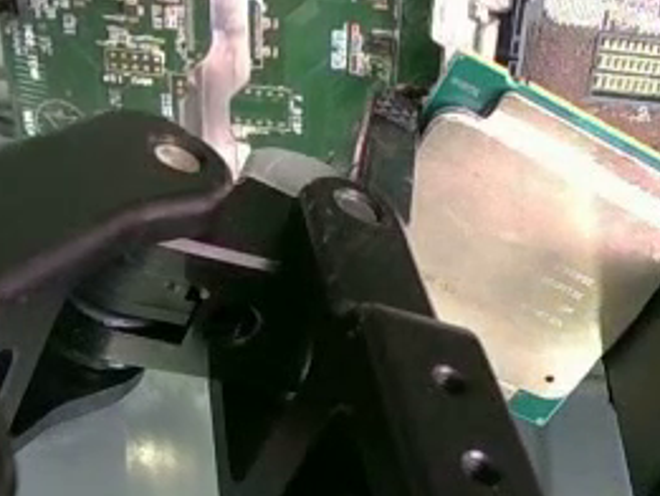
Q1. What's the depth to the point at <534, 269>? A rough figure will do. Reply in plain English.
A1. Around 15 centimeters.

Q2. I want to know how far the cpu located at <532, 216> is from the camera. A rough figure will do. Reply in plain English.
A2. About 14 centimeters.

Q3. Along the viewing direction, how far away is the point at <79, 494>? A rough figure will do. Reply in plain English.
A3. It's roughly 23 centimeters from the lens.

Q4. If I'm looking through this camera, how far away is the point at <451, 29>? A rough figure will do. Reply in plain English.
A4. Depth: 21 centimeters.

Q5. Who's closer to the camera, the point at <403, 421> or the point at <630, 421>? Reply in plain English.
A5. That's the point at <403, 421>.

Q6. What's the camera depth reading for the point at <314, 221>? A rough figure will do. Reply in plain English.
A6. 11 centimeters.

